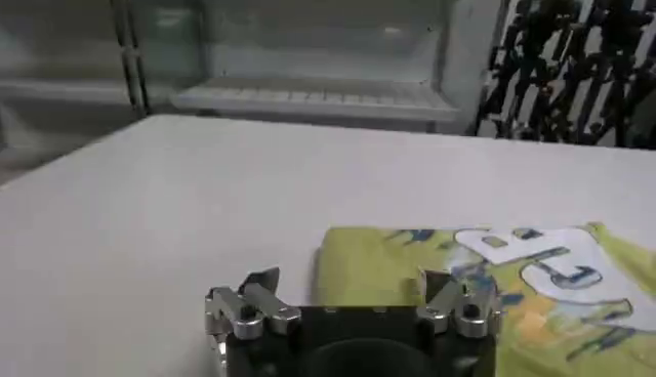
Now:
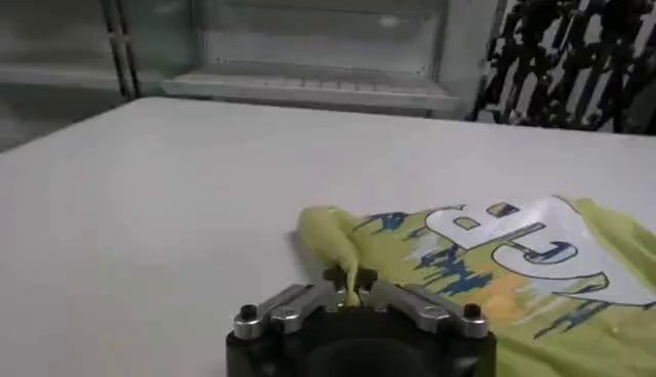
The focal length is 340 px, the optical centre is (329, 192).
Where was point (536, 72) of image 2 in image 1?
[537, 83]
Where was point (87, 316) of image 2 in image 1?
[115, 332]
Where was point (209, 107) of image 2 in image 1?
[218, 123]
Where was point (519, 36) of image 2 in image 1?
[520, 48]
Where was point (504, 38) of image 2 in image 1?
[505, 50]
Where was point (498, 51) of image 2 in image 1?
[500, 62]
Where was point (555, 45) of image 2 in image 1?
[555, 57]
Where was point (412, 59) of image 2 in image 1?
[415, 71]
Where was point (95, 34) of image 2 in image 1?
[108, 49]
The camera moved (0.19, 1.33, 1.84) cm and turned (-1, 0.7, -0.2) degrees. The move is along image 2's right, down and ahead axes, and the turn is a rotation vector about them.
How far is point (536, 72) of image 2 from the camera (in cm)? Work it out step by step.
Same point in image 1: (537, 83)
Lens distortion: small
Without the rotation = (537, 83) rotated by (1, -0.7, 0.2) degrees = (533, 78)
Parallax in y = 78 − 72 = 6 px, too small to triangulate
Depth ≈ 103.0 cm
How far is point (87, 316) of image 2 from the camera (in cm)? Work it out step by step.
Same point in image 1: (115, 332)
Lens distortion: small
Without the rotation = (115, 332) rotated by (1, -0.7, 0.2) degrees = (110, 325)
Parallax in x = 110 − 87 = 23 px
Pixels from centre = 110 − 329 = -219 px
Depth = (focal length × move right − pixels from centre × move ahead) / parallax = (340 × 0.19 − (-219) × 1.84) / 23 = (64.6 − (-402.96)) / 23 = 467.56 / 23 = 20.3 cm
